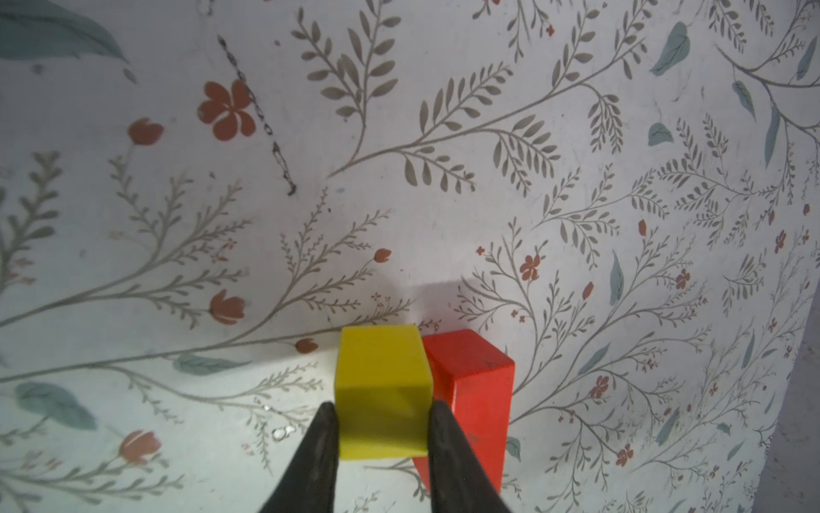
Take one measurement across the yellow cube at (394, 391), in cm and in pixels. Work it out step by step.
Actual size ≈ 2.9 cm
Edges: (335, 393), (432, 390)
Size in the image = √((432 - 335)² + (393 - 390)²) = 97 px
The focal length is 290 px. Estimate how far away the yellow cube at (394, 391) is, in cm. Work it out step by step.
Depth = focal length · actual size / size in the image = 290 · 2.9 / 97 = 8.7 cm
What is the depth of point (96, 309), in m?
0.088
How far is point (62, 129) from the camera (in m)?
0.078
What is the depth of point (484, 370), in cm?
10.8
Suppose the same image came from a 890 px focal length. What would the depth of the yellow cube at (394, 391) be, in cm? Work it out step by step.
Depth = focal length · actual size / size in the image = 890 · 2.9 / 97 = 26.6 cm
